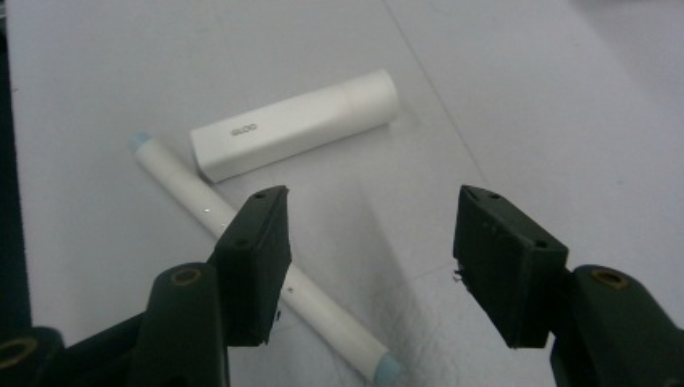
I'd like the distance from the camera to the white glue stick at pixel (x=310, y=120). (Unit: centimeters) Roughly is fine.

approx. 15 cm

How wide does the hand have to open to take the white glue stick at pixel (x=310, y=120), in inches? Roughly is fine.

approx. 1 in

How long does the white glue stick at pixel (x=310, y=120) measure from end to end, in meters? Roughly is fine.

approx. 0.09 m

